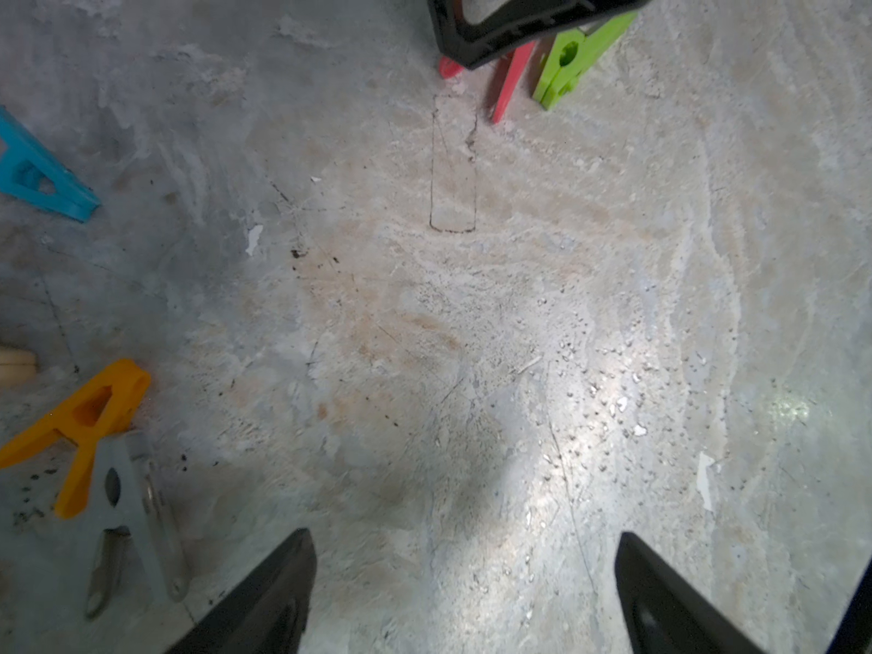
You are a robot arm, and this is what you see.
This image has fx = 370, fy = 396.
The up/down move of the end effector in its own frame that lines it up with the orange clothespin at (78, 430) is 0.7 cm up.
To center on the orange clothespin at (78, 430), the arm must translate left.
The approach depth from the fingertips to the orange clothespin at (78, 430) is about 3.2 cm.
